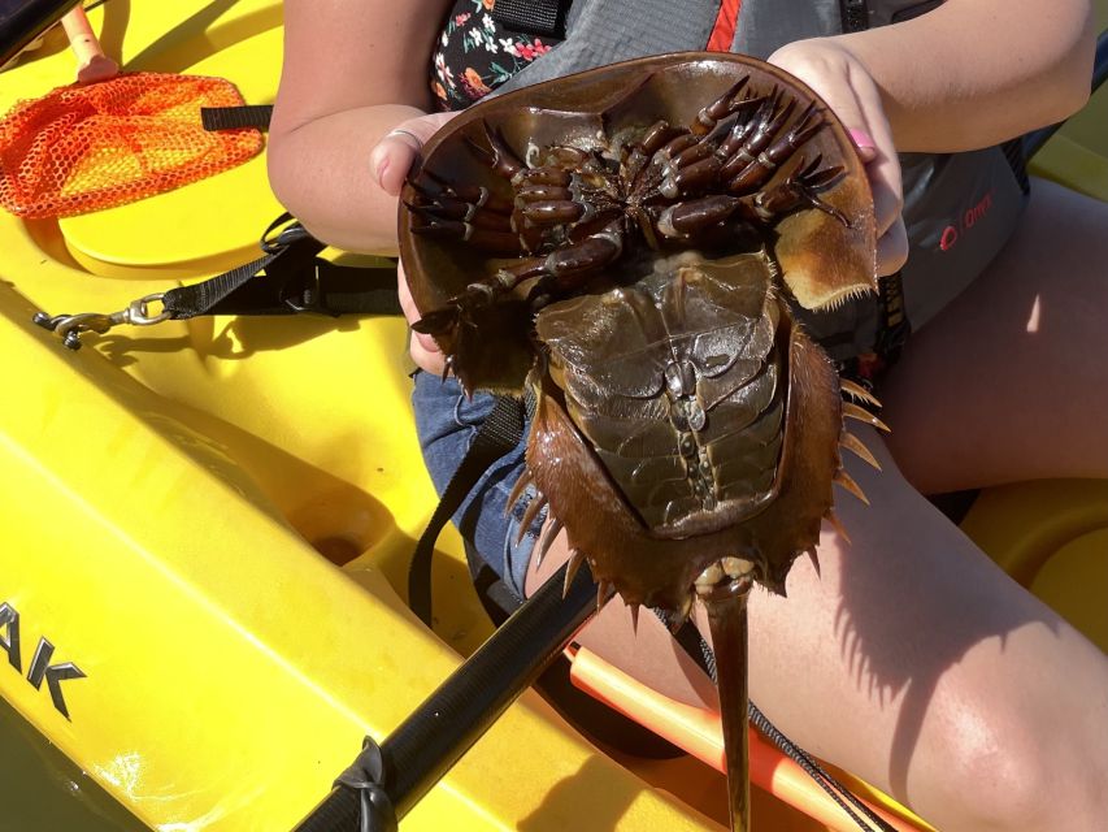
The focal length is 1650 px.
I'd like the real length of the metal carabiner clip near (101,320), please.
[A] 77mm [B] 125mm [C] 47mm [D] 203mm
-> [A] 77mm
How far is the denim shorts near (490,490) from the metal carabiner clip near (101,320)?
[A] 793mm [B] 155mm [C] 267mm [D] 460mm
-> [C] 267mm
